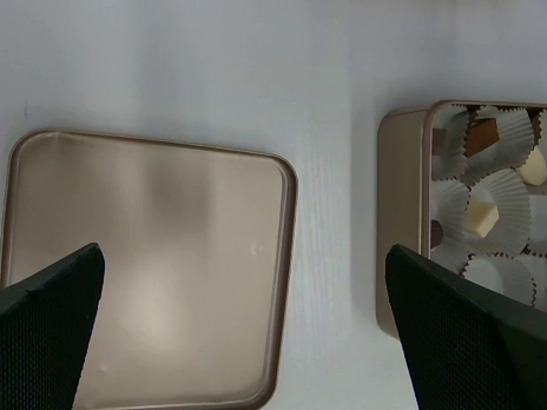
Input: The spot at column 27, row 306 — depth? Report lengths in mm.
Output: 97 millimetres.
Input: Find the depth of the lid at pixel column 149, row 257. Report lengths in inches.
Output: 12.0 inches.
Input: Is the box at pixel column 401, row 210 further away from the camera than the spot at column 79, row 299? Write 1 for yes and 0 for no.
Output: 1
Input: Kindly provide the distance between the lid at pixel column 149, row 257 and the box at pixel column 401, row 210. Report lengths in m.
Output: 0.181 metres.
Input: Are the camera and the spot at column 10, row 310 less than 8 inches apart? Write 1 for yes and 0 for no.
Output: 1
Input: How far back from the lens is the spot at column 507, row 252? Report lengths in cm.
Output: 37.8 centimetres.
